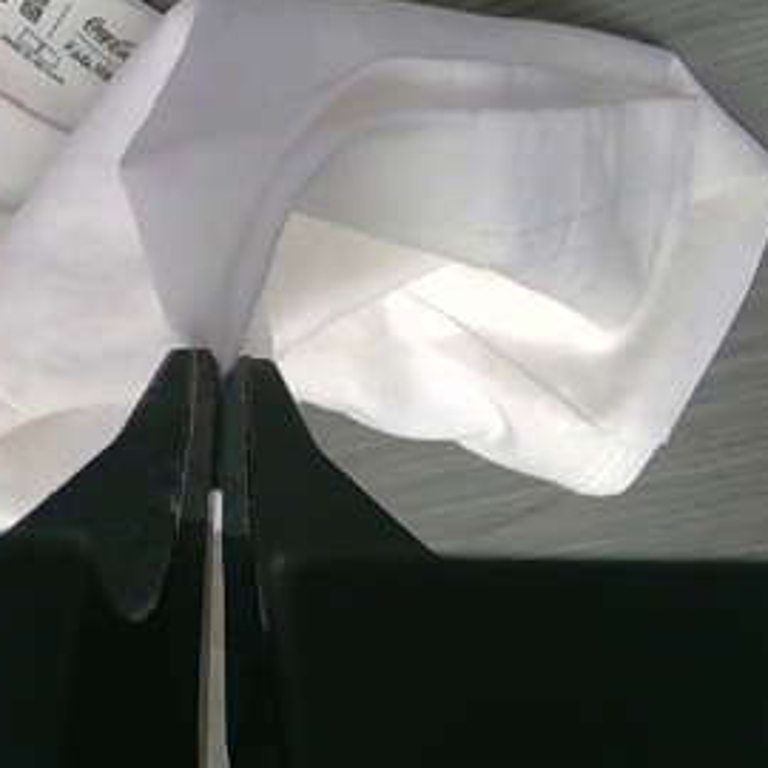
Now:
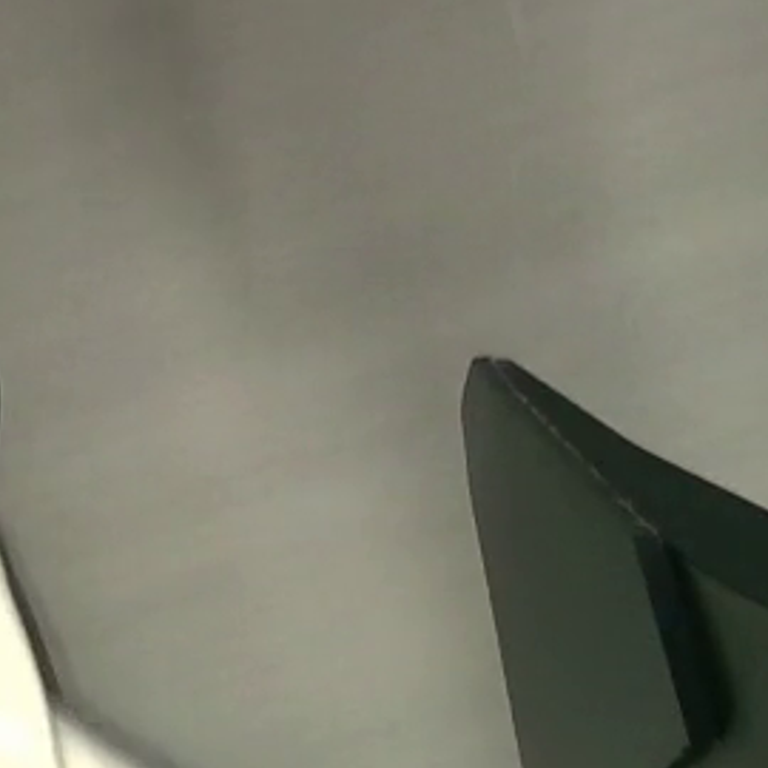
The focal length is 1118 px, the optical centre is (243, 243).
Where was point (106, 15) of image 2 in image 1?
out of view
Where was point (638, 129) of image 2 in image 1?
out of view
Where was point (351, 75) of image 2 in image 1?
out of view
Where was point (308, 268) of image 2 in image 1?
out of view
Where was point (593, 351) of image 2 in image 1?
out of view
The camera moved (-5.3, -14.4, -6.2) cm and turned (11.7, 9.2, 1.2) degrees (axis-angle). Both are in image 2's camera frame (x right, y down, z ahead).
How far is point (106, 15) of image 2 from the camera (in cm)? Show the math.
Same point in image 1: out of view, so can't triangulate
Depth by eye ≈ 28.2 cm
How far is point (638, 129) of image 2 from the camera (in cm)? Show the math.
Same point in image 1: out of view, so can't triangulate
Depth by eye ≈ 28.2 cm
